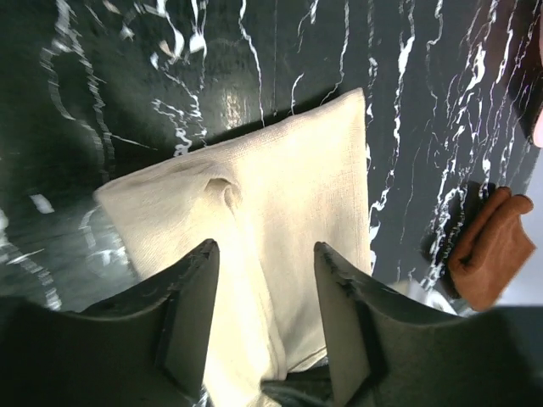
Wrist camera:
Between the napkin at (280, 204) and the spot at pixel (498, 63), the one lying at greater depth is the spot at pixel (498, 63).
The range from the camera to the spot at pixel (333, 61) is 222 mm.
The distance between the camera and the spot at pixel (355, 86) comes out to 241 mm.
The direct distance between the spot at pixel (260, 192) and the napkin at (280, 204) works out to 24 mm.
